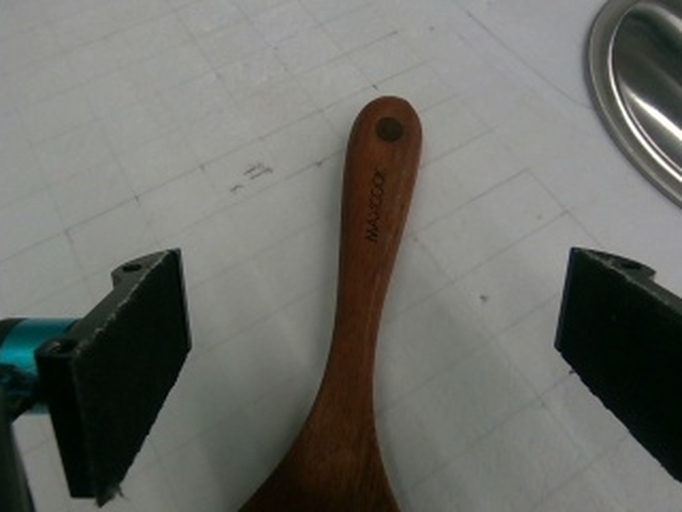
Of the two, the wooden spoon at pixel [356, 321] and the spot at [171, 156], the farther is the spot at [171, 156].
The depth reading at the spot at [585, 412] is 12.8 centimeters.
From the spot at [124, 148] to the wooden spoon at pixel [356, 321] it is 10.4 centimeters.
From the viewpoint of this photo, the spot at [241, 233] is 14.8 centimeters away.
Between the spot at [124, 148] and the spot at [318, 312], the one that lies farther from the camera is the spot at [124, 148].
